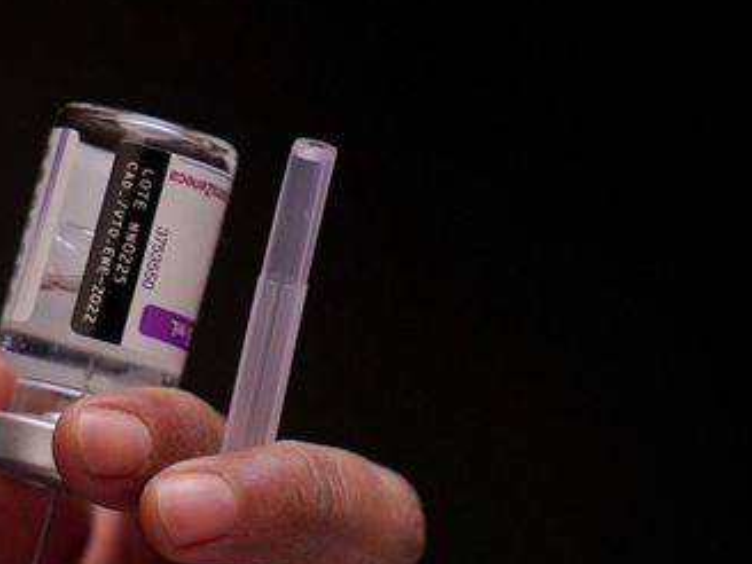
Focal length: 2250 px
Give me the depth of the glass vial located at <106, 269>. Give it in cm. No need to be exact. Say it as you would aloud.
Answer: twenty-six centimetres
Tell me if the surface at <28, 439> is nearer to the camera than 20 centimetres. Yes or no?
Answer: no
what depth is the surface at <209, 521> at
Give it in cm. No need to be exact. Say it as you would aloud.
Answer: twenty-six centimetres
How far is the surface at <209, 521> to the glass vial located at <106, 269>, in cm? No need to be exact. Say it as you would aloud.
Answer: three centimetres
